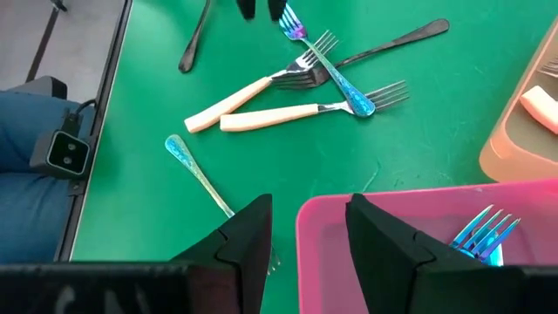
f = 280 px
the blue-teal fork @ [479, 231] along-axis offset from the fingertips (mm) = 84
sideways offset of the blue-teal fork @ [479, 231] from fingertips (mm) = right 139
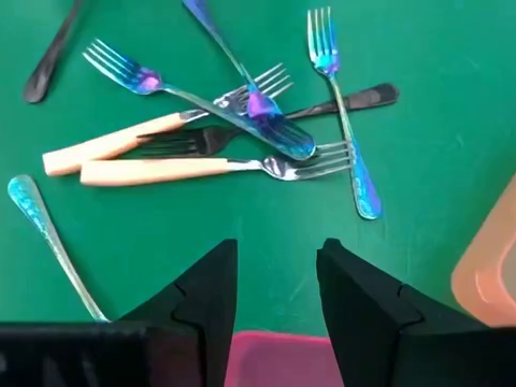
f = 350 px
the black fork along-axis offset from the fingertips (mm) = 194
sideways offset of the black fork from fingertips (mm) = right 72
